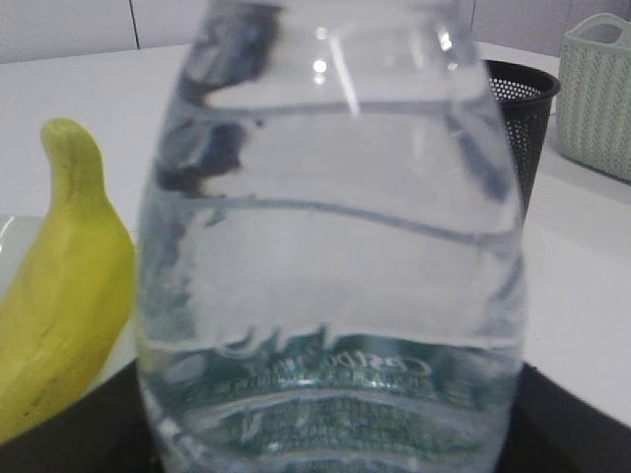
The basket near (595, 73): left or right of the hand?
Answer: Right
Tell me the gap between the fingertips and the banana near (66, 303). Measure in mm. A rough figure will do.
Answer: Approximately 88 millimeters
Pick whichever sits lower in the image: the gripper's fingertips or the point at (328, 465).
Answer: The point at (328, 465)
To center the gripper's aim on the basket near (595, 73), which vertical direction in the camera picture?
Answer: Up
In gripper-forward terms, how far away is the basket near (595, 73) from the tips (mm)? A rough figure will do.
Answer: Approximately 264 millimeters
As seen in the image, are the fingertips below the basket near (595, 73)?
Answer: Yes
